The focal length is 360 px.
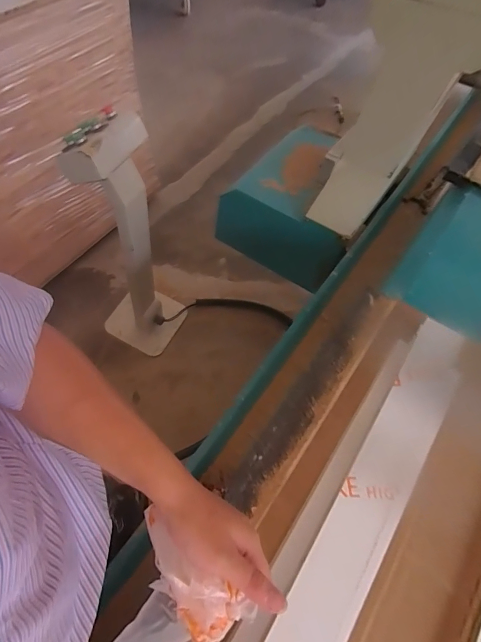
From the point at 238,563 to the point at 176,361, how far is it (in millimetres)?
1235

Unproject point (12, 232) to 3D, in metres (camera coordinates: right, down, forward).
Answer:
(-0.958, -0.370, 1.336)

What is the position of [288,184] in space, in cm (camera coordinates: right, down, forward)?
(10.7, -36.2, 99.2)

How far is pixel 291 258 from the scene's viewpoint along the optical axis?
108.0cm

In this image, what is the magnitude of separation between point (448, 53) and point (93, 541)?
3.116 ft

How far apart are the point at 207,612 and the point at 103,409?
194 mm

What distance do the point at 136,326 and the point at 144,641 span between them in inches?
51.63

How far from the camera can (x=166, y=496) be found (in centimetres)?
31.7

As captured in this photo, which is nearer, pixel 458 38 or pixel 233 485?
pixel 233 485

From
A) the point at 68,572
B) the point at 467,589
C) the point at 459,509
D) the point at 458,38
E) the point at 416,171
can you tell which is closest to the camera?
the point at 68,572

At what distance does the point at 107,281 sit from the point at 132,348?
389 mm

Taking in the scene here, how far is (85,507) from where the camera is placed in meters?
0.42

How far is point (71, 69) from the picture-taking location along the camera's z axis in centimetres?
127.0

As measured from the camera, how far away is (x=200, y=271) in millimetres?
1791

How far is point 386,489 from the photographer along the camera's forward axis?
488 millimetres

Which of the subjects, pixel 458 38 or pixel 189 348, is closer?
pixel 458 38

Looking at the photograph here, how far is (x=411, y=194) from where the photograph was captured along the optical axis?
3.588 ft

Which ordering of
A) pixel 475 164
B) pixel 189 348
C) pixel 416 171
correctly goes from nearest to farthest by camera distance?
pixel 475 164
pixel 416 171
pixel 189 348

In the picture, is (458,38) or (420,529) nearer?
(420,529)

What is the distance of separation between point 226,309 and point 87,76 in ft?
3.66

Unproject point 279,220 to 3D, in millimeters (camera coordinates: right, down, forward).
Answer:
(83, -263, 981)

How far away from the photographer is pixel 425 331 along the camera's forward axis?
2.092 ft

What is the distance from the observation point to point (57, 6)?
1.10m
